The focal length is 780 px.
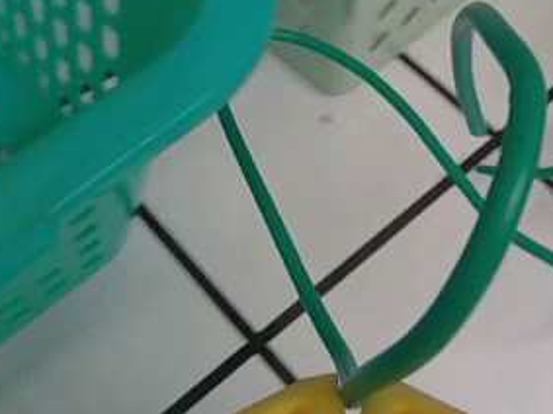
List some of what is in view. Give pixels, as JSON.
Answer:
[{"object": "green cable", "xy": [518, 178]}]

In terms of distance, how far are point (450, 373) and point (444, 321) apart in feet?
0.453

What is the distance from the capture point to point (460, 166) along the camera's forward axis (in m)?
0.233

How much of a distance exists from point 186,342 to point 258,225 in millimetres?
39

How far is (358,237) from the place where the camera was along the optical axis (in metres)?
0.225

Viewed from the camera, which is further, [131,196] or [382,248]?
[382,248]

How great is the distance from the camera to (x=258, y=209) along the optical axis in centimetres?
22.9

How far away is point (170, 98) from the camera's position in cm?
12.0

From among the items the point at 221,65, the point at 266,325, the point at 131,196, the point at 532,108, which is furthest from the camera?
the point at 266,325

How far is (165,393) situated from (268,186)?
66mm

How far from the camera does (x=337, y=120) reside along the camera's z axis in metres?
0.244

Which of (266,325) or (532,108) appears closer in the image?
(532,108)

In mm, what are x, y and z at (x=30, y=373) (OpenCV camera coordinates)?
(-62, 42, 208)

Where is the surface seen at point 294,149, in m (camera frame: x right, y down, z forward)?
(0.006, -0.018, 0.239)

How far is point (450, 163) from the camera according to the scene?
233 millimetres

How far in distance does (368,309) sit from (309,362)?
0.071ft

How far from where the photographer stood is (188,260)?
8.75 inches

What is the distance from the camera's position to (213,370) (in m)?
0.208
